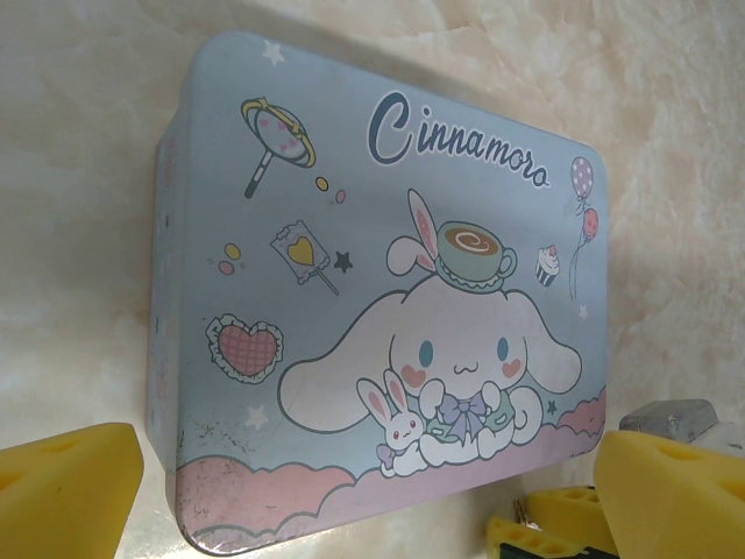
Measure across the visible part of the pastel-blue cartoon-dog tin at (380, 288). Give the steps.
True size ≈ 12.8 cm
Edges: (371, 516), (389, 79)
Apparent size = √((389 − 371)² + (516 − 79)²) = 437 px
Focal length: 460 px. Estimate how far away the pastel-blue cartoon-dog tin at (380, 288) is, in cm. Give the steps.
Distance = focal length × true size ÷ apparent size = 460 × 12.8 ÷ 437 = 13.5 cm
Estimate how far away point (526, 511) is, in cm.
27.8
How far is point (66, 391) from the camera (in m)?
0.154
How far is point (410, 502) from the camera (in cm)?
13.8
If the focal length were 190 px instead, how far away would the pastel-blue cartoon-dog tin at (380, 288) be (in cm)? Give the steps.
Distance = focal length × true size ÷ apparent size = 190 × 12.8 ÷ 437 = 5.6 cm
